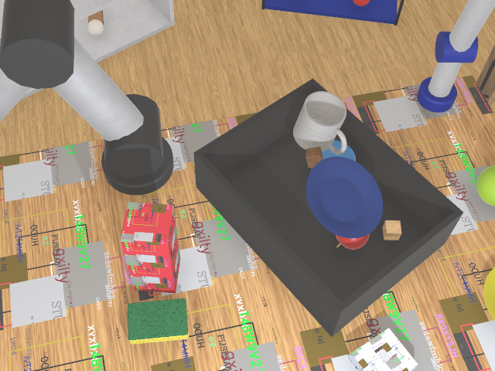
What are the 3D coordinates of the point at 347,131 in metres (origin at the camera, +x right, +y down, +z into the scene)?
(0.200, -0.109, 1.321)

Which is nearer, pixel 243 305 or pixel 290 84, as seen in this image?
pixel 243 305

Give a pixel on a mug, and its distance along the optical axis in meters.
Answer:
(325, 114), 1.301 meters

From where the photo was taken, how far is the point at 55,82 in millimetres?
1035

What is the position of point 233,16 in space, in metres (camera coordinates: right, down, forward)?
(-0.055, -0.646, 2.534)

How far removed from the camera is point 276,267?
1.21 meters

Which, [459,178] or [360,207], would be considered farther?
[459,178]

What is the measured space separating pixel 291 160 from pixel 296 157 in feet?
0.05

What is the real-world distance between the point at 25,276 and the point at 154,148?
0.33 metres

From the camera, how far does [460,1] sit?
8.576 feet

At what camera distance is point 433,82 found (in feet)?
4.65

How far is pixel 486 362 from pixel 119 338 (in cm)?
64.1

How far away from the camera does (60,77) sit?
40.47 inches

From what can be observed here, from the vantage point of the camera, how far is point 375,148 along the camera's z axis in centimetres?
127.6

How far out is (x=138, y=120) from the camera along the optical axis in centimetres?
121.3

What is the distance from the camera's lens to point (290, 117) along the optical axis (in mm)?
1371

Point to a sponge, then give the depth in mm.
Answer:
[157,321], 1151 mm

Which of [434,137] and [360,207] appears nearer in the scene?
[360,207]

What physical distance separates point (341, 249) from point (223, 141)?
0.999ft
